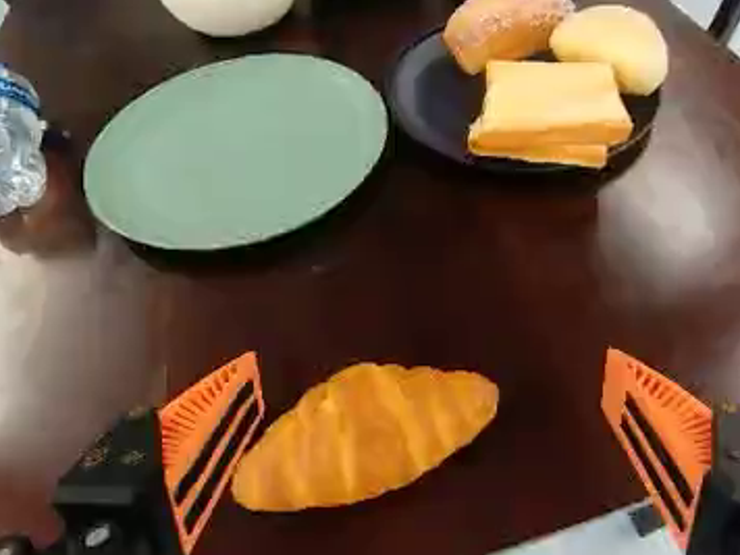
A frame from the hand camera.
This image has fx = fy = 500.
The estimate for the length of the bread seen at 373,429 is 5.2 inches.
Checking the round green plate seen at 238,150 against the white bowl seen at 233,13, the one with less depth is the round green plate.
The bread seen at 373,429 measures 2.5 inches across.
The range from the camera to the bread seen at 373,429 is 9.6 inches.
